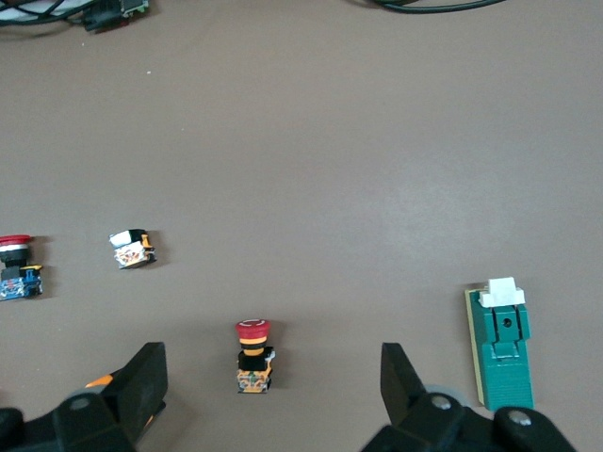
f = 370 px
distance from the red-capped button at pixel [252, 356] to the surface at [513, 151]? 0.364 m
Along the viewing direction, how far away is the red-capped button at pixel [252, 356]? 0.393 m
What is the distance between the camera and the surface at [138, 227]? 0.450 m
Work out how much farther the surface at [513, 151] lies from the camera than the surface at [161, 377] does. 0.254 m
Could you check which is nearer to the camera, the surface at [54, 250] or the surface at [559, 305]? The surface at [559, 305]
